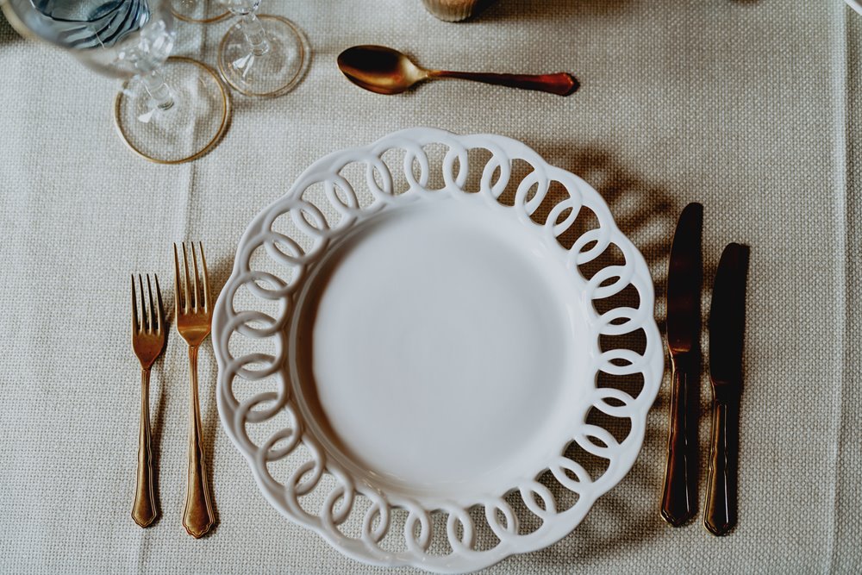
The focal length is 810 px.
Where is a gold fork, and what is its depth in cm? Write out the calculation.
Pixel: (194, 335)
Edge pixels: (191, 245), (196, 537)
Size in the image = sqrt((196 - 191)^2 + (537 - 245)^2) = 292 px
Actual size ≈ 20.2 cm
Distance from the camera = focal length * actual size / size in the image = 810 * 20.2 / 292 = 56.0 cm
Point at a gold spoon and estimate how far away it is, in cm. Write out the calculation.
Pixel: (409, 73)
Edge pixels: (338, 65), (577, 85)
Size in the image = sqrt((577 - 338)^2 + (85 - 65)^2) = 240 px
Actual size ≈ 17.5 cm
Distance from the camera = focal length * actual size / size in the image = 810 * 17.5 / 240 = 59.1 cm
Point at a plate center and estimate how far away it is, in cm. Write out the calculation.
Pixel: (441, 350)
Edge pixels: (441, 200), (446, 495)
Size in the image = sqrt((446 - 441)^2 + (495 - 200)^2) = 295 px
Actual size ≈ 19.8 cm
Distance from the camera = focal length * actual size / size in the image = 810 * 19.8 / 295 = 54.4 cm
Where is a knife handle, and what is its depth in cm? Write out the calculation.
Pixel: (682, 442)
Edge pixels: (677, 525), (687, 354)
Size in the image = sqrt((687 - 677)^2 + (525 - 354)^2) = 171 px
Actual size ≈ 11.6 cm
Distance from the camera = focal length * actual size / size in the image = 810 * 11.6 / 171 = 54.9 cm
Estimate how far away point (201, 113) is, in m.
0.597
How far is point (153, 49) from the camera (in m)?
0.523
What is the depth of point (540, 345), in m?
0.541
